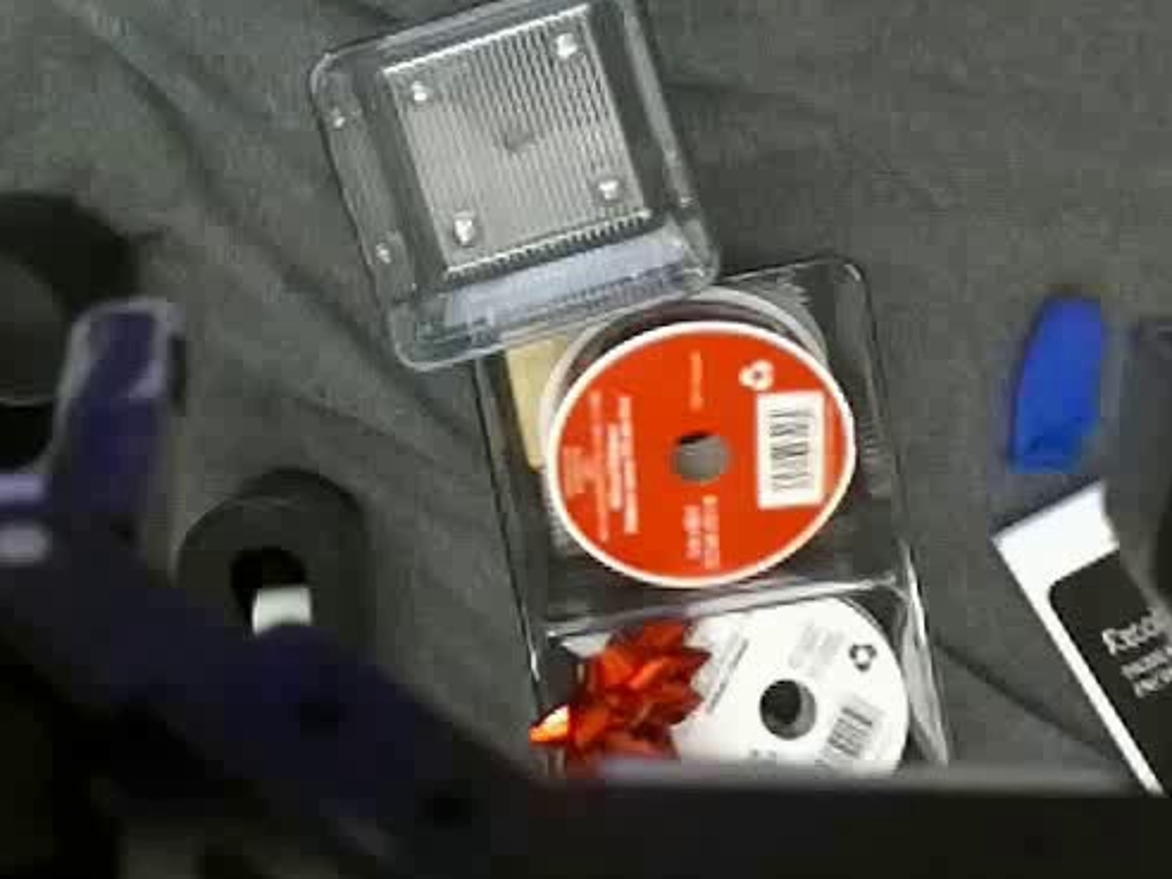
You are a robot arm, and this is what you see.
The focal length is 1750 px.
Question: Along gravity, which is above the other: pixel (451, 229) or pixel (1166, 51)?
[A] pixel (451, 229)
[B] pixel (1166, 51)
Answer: A

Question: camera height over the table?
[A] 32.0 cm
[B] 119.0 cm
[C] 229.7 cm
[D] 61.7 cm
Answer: D

